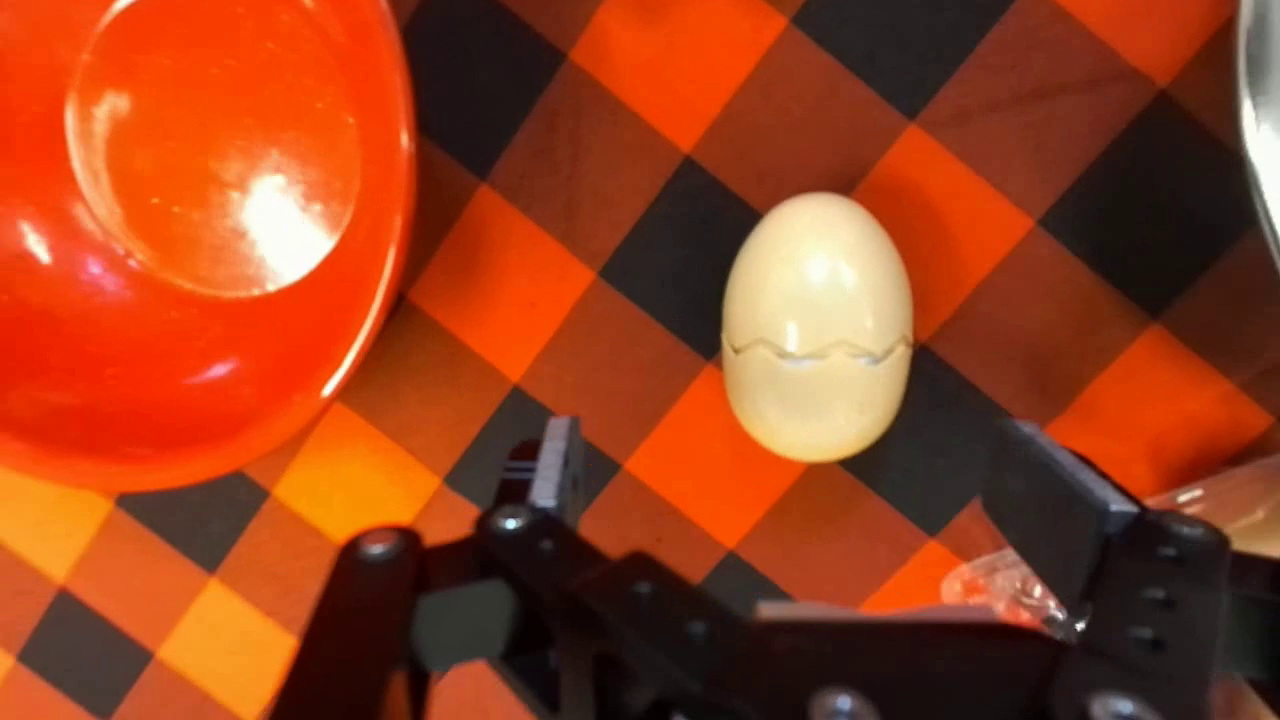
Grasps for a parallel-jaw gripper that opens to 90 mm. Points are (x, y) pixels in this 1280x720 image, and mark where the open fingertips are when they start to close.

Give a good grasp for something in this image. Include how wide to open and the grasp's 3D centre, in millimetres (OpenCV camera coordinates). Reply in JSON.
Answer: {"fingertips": [[684, 310], [942, 319]], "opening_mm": 65, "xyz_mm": [44, -12, 190]}

